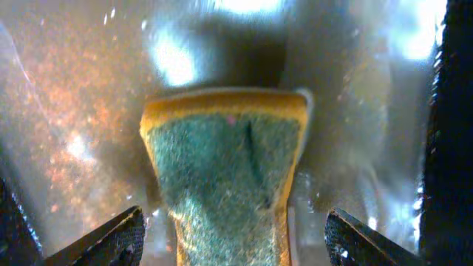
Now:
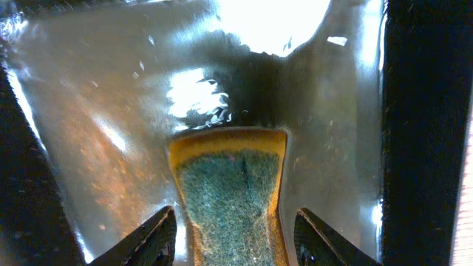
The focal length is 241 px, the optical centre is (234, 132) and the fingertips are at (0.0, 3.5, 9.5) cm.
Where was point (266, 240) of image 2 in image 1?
[270, 240]
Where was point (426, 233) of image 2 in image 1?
out of view
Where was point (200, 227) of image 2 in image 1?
[181, 218]
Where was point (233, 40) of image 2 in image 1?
out of view
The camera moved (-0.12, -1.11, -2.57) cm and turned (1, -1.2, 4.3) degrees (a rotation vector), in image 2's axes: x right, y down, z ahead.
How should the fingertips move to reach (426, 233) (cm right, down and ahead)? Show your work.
Match in image 1: out of view, so can't triangulate
Depth by eye ≈ 10.6 cm
Right of the camera ≈ 8.6 cm
Down from the camera ≈ 4.5 cm
From the fingertips = (right, down, depth) − fingertips = (8.6, 4.5, 10.6) − (0.0, 3.5, 9.5) = (8.6, 1.0, 1.1) cm
Between the fingers? no
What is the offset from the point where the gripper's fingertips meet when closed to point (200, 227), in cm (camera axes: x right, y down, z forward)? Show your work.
Match in image 1: (181, 218)
Lens distortion: small
Without the rotation = (181, 218) rotated by (-1, 1.2, -4.3) degrees = (193, 226)
Shift in x = 193 − 200 = -7 px, too small to triangulate
Depth by eye ≈ 11.3 cm
Right of the camera = (x − centre x) × depth / focal length = (200 − 234) × 11.3 / 241 = -1.6 cm
Down from the camera = (y − centre y) × depth / focal length = (227 − 132) × 11.3 / 241 = 4.5 cm
From the fingertips = (right, down, depth) − fingertips = (-1.6, 4.5, 11.3) − (0.0, 3.5, 9.5) = (-1.6, 1.0, 1.8) cm
Between the fingers? maybe
